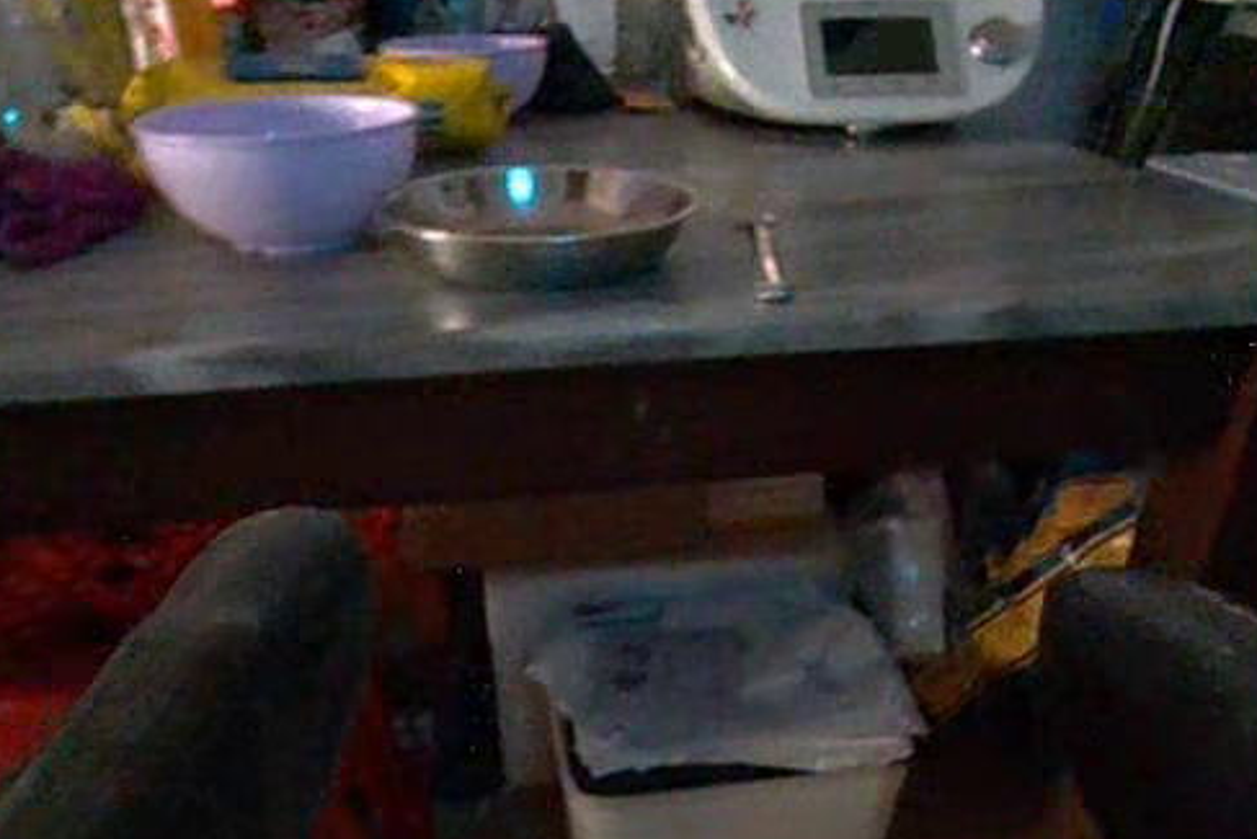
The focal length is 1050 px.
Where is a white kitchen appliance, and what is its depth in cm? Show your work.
Location: (845, 14)
Edges: (687, 14), (1041, 14)
Apparent span = 1041 - 687 = 354 px
Physical span ~ 27.9 cm
Distance from the camera = focal length * physical span / apparent span = 1050 * 27.9 / 354 = 82.8 cm
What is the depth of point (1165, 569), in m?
0.620
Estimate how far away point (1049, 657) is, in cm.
10.2
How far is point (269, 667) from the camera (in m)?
0.076
